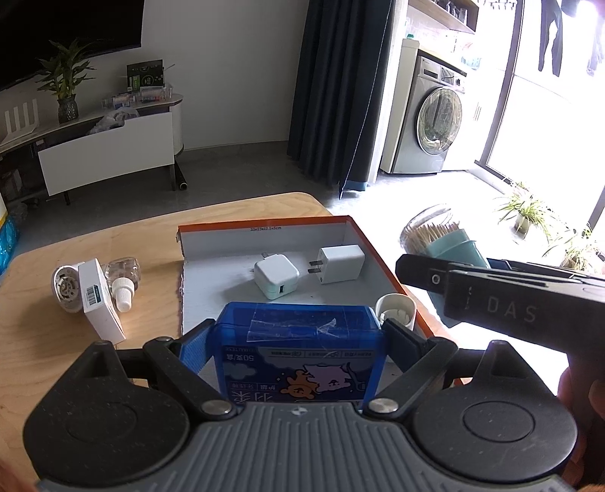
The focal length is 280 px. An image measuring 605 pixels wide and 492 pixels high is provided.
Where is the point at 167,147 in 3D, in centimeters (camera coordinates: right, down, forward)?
(-54.0, -44.9, 99.6)

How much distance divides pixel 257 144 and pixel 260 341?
5.619 ft

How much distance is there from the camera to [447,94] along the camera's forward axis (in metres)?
1.439

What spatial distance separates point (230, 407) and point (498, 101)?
2.880 metres

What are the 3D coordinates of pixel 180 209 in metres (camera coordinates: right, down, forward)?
(-0.513, -0.210, 1.121)

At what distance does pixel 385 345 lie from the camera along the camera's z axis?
11.6 cm

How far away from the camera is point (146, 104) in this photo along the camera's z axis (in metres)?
0.940

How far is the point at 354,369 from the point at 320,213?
373 millimetres

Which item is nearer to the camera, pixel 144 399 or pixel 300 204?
pixel 144 399

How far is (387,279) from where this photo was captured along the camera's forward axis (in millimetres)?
301

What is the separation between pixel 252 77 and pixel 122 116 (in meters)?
0.789

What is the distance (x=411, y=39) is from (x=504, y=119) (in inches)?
54.89

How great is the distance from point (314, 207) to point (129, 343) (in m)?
0.359

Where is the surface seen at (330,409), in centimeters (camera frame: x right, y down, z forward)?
(0.7, 3.5, 5.9)

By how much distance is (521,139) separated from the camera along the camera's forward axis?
68.56 inches

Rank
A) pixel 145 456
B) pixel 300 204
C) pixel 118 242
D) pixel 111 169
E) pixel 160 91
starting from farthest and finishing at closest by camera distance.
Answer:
pixel 160 91 > pixel 111 169 > pixel 300 204 > pixel 118 242 > pixel 145 456

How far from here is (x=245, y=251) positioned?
0.358 m

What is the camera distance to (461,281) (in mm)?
100

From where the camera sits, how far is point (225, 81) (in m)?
1.285

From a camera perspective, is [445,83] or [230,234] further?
[445,83]

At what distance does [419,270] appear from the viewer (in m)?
0.138

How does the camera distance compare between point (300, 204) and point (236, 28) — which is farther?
point (236, 28)

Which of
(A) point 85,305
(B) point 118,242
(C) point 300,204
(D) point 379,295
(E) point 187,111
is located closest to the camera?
(A) point 85,305
